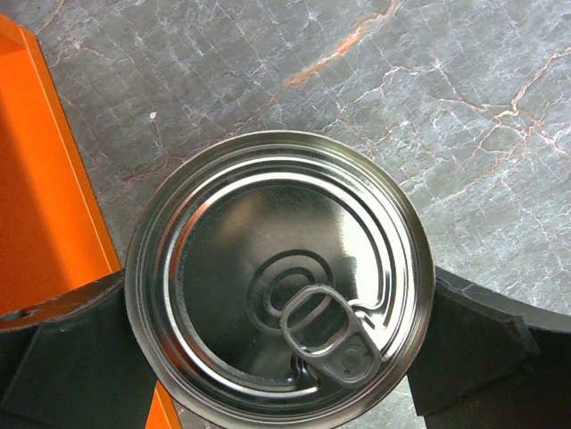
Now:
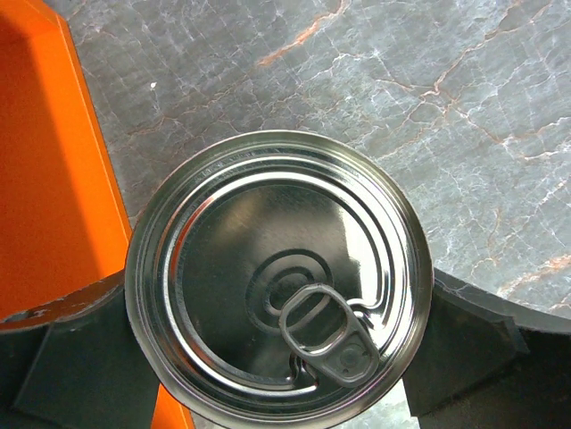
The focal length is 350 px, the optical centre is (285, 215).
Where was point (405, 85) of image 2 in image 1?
[475, 104]
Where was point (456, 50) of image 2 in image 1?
[539, 57]
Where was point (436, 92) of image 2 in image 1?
[514, 112]
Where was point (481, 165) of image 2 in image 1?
[570, 202]
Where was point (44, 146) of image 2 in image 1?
[14, 200]
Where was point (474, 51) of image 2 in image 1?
[561, 57]
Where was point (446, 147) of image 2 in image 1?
[528, 181]
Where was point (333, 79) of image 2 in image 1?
[384, 99]
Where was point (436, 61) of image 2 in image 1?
[514, 72]
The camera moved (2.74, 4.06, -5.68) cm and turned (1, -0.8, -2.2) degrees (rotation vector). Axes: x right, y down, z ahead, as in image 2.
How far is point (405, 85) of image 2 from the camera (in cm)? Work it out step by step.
In image 1: (475, 104)
Lens distortion: small
Corrected for the turn = (475, 104) rotated by (-1, 0.8, 2.2) degrees = (484, 117)
Shift in x = 484 - 405 = 79 px
Pixels from centre = 484 - 285 = 199 px
Depth = (focal length * move right - pixels from centre * move ahead) / shift = (350 * 2.74 - 199 * (-5.68)) / 79 = (959 - (-1130.32)) / 79 = 2089.32 / 79 = 26.4 cm
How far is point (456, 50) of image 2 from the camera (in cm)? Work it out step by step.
In image 1: (539, 57)
Lens distortion: small
Corrected for the turn = (539, 57) rotated by (-1, 0.8, 2.2) degrees = (550, 73)
Shift in x = 550 - 456 = 94 px
Pixels from centre = 550 - 285 = 265 px
Depth = (focal length * move right - pixels from centre * move ahead) / shift = (350 * 2.74 - 265 * (-5.68)) / 94 = (959 - (-1505.2)) / 94 = 2464.2 / 94 = 26.2 cm
